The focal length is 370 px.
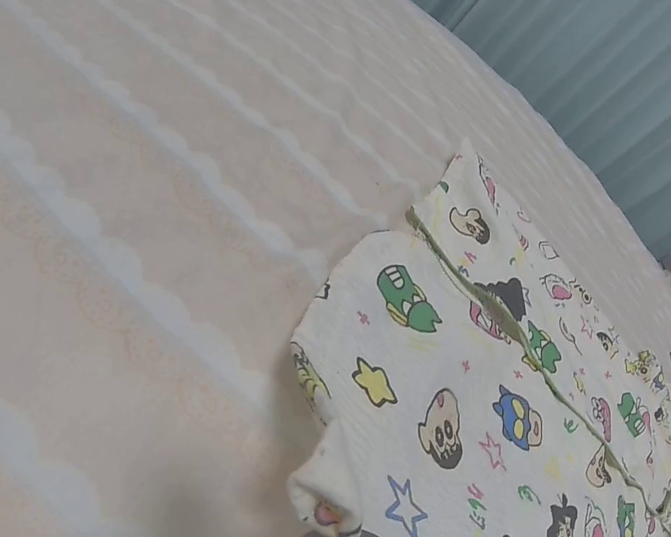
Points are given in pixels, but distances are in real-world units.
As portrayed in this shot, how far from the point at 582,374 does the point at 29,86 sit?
1.542ft

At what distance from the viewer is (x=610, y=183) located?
1.33 metres

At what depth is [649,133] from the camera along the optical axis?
1167 millimetres

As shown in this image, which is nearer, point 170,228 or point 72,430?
point 72,430

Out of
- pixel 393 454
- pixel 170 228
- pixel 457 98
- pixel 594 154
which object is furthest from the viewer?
pixel 594 154

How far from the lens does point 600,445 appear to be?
25.5cm

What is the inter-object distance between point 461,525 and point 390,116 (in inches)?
14.66

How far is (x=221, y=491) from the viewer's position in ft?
0.37

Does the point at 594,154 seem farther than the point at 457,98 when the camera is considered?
Yes

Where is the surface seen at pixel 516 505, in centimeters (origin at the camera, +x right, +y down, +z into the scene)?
(10.2, 12.8, 16.8)

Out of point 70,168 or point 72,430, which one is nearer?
point 72,430

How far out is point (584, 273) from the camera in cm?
48.4

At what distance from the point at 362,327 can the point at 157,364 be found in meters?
0.09

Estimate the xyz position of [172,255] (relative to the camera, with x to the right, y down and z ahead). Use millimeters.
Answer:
(-74, -7, 164)

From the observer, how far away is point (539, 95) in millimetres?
1311

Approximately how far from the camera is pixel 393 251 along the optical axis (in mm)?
229

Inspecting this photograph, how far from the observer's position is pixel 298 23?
0.44 metres

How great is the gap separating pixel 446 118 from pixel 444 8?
1.17 metres

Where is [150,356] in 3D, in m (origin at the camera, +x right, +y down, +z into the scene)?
(-0.071, 0.032, 0.132)

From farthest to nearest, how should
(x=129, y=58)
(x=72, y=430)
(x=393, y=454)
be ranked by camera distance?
(x=129, y=58)
(x=393, y=454)
(x=72, y=430)

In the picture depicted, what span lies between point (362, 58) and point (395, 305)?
392mm

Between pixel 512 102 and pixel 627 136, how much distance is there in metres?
0.74

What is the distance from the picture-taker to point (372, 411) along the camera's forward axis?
0.15 m
